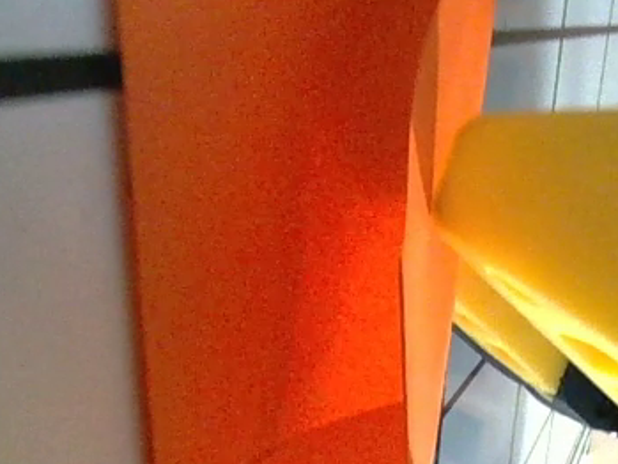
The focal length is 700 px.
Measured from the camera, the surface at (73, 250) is 0.07 meters away.
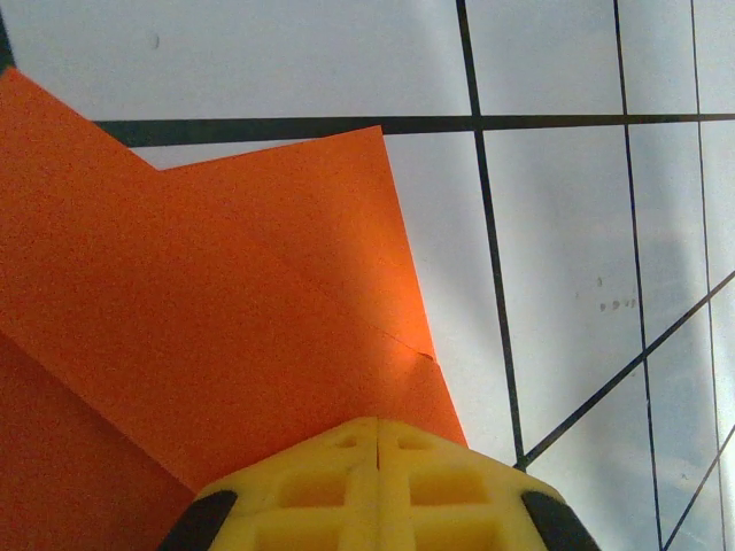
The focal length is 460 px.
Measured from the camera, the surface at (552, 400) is 0.15 meters away.
